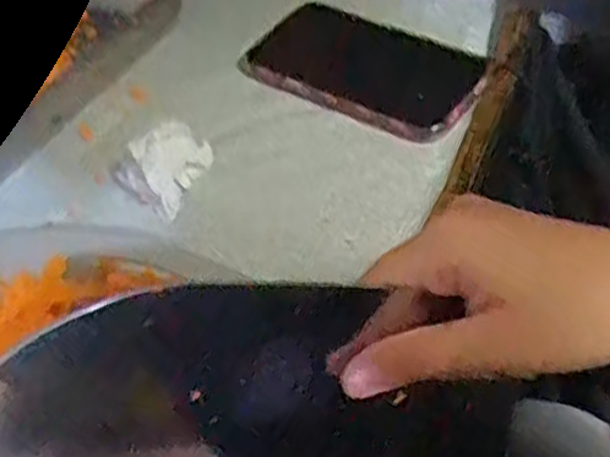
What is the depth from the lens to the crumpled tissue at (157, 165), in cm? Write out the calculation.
Opposite edges: (187, 125), (136, 199)
Real size parallel to the image plane ≈ 5.4 cm
Size in the image = √((187 - 136)² + (199 - 125)²) = 90 px
Focal length ≈ 790 px
Depth = focal length · real size / size in the image = 790 · 5.4 / 90 = 47.4 cm
